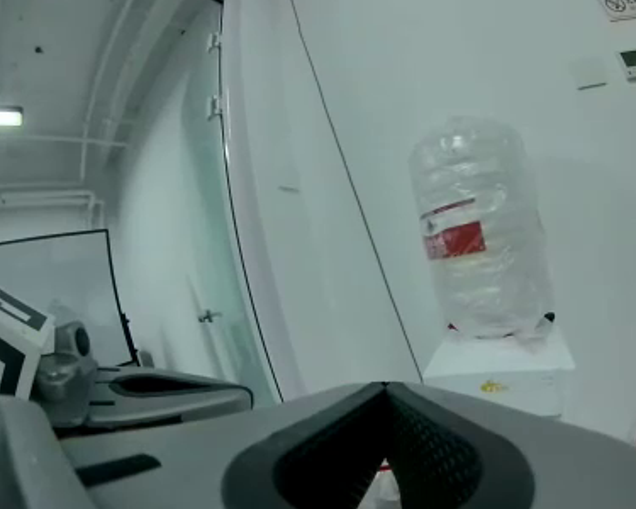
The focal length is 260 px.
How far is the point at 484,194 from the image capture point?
37.7cm

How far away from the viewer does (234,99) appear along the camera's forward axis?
32.03 inches

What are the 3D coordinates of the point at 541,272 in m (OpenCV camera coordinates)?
(0.408, 0.037, 0.356)

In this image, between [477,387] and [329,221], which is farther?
[329,221]

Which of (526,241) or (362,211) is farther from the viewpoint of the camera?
(362,211)

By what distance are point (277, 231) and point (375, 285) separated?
360mm

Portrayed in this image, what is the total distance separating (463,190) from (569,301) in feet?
1.46

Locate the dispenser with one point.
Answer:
[504,379]

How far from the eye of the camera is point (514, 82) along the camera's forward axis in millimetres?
460

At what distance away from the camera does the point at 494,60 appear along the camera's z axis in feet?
1.58

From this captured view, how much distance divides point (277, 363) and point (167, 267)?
143.5cm

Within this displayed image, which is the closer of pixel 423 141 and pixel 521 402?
pixel 521 402

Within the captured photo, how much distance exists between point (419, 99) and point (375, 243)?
45.7 cm

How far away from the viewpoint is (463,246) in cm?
41.4

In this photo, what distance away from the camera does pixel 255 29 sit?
0.89 meters

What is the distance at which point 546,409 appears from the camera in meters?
0.30

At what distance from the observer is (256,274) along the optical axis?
0.79 meters

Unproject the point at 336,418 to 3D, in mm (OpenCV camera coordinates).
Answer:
(3, 51, 73)
